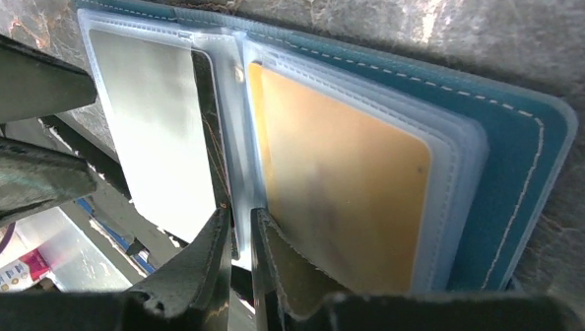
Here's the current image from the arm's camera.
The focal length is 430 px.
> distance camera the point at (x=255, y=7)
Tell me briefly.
Somewhere near 10.8 cm.
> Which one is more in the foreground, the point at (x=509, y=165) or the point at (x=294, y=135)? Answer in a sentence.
It looks like the point at (x=509, y=165) is nearer.
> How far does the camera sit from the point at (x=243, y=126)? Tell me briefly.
12.3 cm from the camera.
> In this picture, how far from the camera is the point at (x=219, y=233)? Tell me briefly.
Maybe 11.2 cm.
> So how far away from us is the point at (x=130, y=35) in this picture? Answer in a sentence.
That's 12.9 cm.
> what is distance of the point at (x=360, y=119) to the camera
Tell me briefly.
9.3 cm, roughly.
